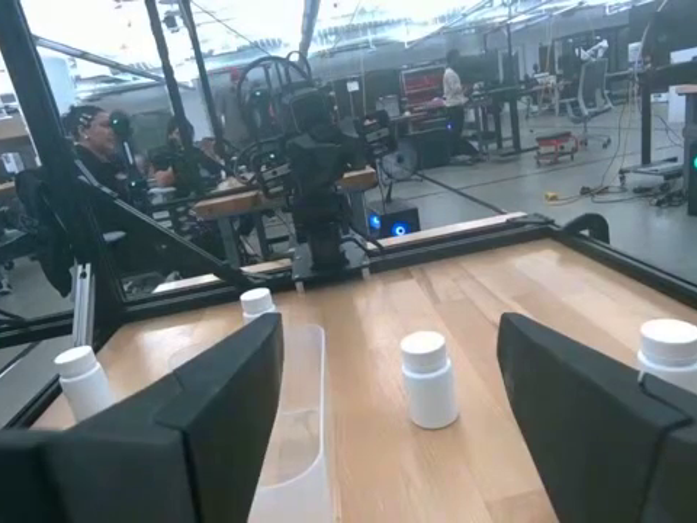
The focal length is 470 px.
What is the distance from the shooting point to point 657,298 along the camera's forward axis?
519mm

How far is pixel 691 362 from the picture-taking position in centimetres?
31.6

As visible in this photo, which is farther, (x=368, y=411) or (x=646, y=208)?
(x=646, y=208)

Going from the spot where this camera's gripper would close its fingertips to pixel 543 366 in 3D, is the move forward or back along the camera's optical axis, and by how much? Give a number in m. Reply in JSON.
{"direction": "back", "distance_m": 0.018}

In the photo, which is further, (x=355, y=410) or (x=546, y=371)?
(x=355, y=410)

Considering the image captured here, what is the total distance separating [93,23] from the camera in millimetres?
4172

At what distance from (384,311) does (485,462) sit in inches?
11.78

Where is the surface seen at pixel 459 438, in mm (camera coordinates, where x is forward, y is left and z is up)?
(373, -89, -140)

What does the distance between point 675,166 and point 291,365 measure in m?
4.57

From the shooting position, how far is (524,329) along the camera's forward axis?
102mm

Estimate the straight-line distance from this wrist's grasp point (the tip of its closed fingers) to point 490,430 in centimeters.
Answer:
30.7

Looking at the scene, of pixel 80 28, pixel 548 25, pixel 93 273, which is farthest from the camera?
pixel 548 25

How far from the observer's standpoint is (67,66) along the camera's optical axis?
4.22 m

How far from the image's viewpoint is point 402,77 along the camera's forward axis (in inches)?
206.31

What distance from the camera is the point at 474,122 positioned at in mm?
5658

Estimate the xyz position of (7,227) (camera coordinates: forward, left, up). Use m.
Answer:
(0.936, 0.683, 0.068)

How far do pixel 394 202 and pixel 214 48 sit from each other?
2.66m

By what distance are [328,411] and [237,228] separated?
5.656 ft

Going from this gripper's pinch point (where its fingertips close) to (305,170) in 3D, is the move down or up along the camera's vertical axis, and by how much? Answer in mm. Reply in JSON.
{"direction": "up", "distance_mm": 131}

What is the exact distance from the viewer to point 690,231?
3.02 metres

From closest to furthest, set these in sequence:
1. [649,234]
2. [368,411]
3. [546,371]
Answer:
[546,371]
[368,411]
[649,234]

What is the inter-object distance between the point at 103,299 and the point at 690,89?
386.0cm

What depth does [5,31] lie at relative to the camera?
0.61 meters

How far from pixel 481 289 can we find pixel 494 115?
5.41 metres

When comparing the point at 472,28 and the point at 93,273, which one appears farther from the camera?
the point at 472,28

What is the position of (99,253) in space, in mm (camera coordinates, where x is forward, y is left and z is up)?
(725, 385, 12)

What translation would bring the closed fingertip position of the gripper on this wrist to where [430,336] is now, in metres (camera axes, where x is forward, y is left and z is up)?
(0.279, -0.057, -0.044)
